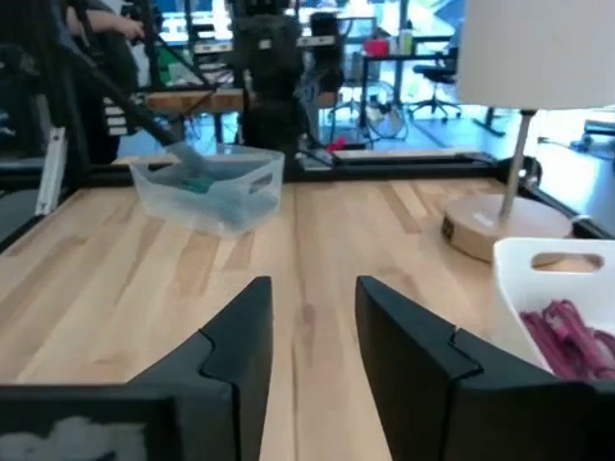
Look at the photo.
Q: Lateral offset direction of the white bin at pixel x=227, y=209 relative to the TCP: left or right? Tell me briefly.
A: To grasp the white bin at pixel x=227, y=209, the jaws have to slide left.
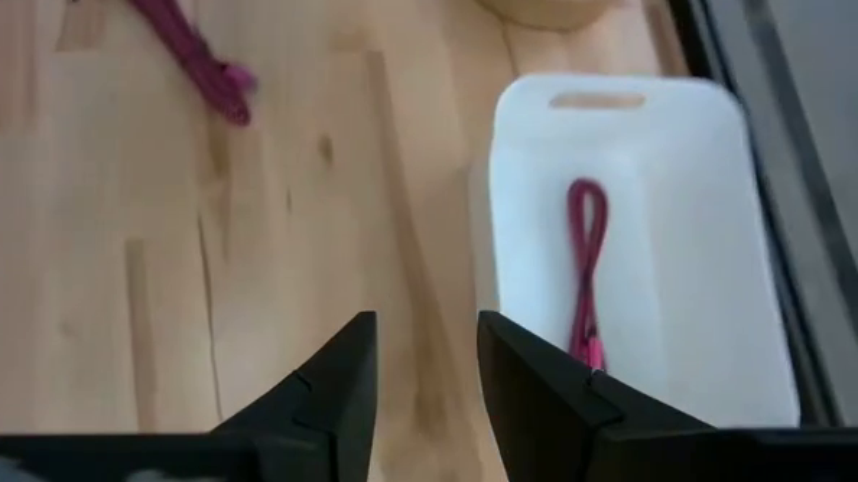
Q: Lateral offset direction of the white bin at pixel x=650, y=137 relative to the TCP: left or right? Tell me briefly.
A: To grasp the white bin at pixel x=650, y=137, the jaws have to slide right.
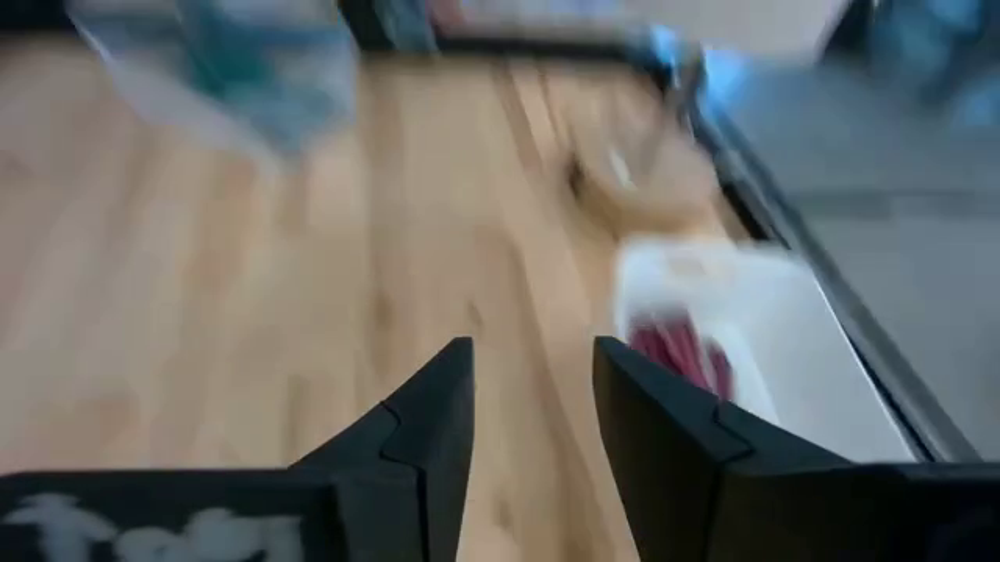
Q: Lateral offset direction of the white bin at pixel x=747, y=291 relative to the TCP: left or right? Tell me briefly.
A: To grasp the white bin at pixel x=747, y=291, the jaws have to slide right.
